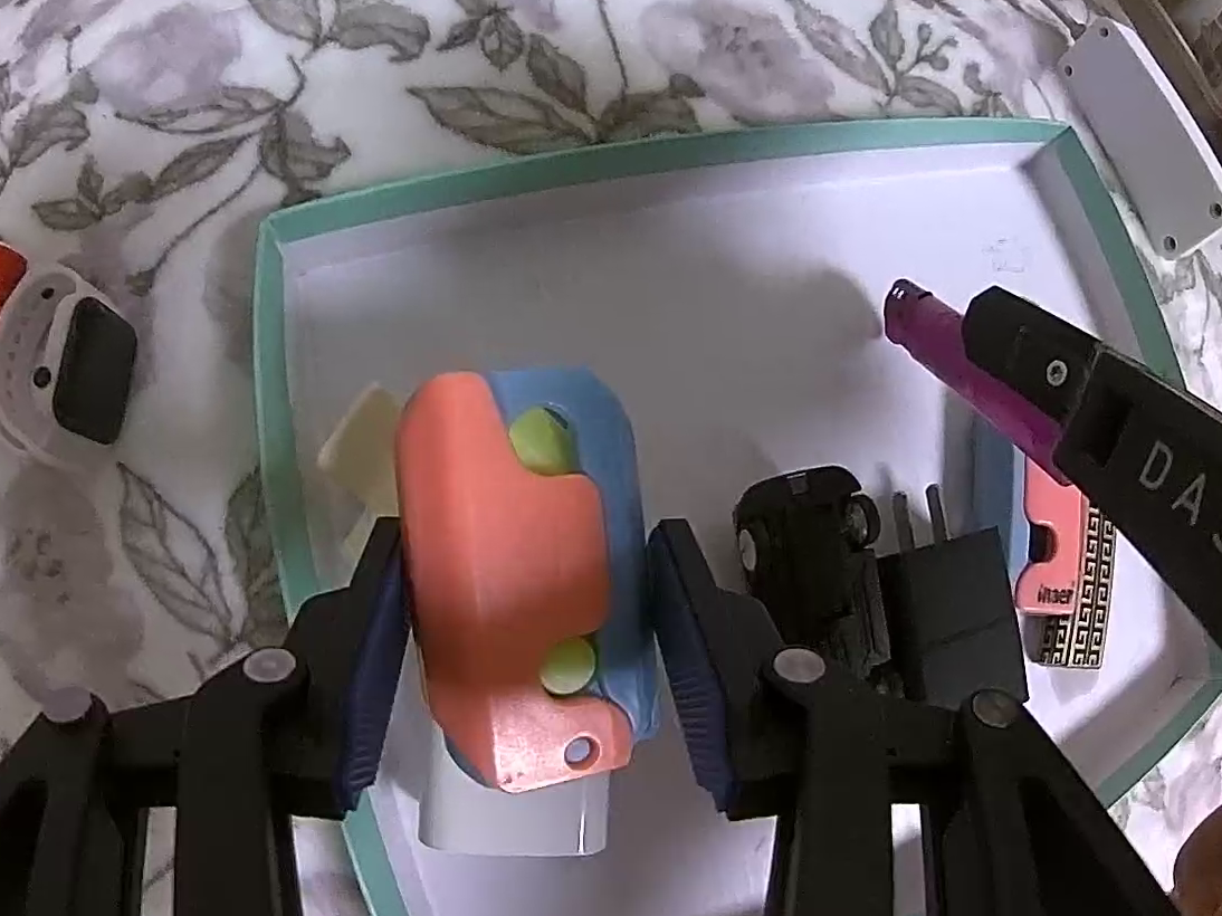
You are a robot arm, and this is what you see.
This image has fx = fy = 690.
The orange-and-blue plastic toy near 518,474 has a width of 0.038 m.
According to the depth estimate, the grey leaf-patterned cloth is 0.199 m from the camera.
